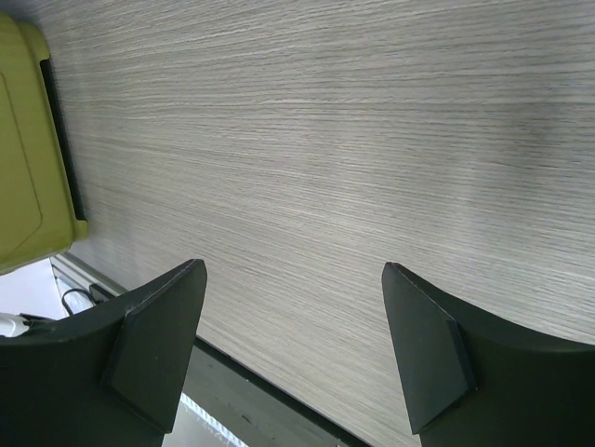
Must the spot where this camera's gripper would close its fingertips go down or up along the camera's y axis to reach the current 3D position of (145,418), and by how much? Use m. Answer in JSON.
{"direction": "down", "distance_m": 0.031}

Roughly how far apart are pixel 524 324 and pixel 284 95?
8.42 inches

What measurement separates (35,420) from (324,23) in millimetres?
240

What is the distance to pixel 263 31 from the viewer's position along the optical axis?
260 millimetres

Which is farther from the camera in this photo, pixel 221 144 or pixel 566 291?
pixel 221 144

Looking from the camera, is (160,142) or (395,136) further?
(160,142)

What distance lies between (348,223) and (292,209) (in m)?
0.05

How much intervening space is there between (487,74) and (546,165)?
5.4 cm

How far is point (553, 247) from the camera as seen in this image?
0.19 m

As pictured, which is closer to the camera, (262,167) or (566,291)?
(566,291)

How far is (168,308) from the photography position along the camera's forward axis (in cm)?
10.5

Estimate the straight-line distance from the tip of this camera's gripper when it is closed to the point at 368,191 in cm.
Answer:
11.4

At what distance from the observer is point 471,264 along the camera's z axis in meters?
0.21

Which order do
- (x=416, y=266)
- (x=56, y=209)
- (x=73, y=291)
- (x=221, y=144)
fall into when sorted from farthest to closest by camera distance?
1. (x=73, y=291)
2. (x=56, y=209)
3. (x=221, y=144)
4. (x=416, y=266)

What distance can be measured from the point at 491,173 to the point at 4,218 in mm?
576

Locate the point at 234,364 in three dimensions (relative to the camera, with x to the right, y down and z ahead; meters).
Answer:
(-0.074, 0.163, 0.419)

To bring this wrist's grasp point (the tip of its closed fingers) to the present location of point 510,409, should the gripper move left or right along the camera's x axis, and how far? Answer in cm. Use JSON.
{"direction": "right", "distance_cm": 3.9}

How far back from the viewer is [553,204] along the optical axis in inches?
7.10

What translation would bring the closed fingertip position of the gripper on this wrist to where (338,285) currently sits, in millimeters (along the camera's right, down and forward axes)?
(34, 31, 135)

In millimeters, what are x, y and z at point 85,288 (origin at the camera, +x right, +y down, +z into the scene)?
(-402, 122, 679)

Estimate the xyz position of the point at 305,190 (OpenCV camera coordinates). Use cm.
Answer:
(0.5, -2.5, 27.8)

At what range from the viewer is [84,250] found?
623mm

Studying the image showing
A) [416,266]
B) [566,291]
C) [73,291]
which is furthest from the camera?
[73,291]

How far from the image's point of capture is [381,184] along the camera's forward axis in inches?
9.33

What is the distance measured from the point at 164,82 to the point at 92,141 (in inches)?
7.93

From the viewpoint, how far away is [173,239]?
1.391 ft

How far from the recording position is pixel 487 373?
0.07 m
